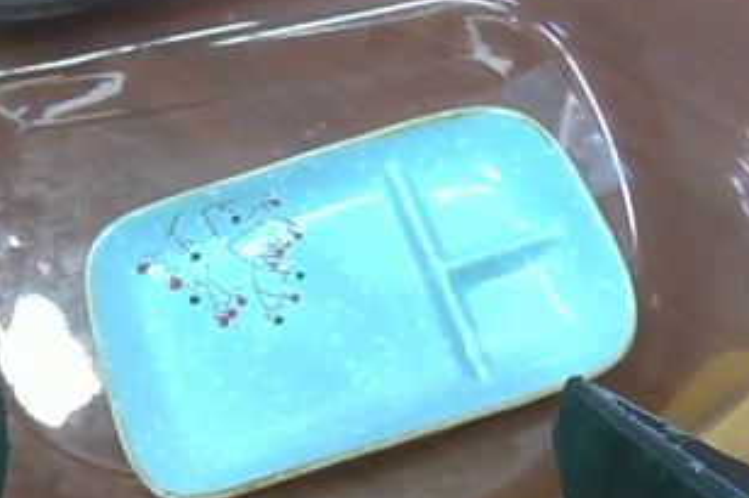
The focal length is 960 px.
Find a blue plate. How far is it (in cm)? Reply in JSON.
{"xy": [383, 287], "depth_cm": 41.7}
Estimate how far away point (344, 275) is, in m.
0.421
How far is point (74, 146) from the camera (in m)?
0.469
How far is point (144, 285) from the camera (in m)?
0.420
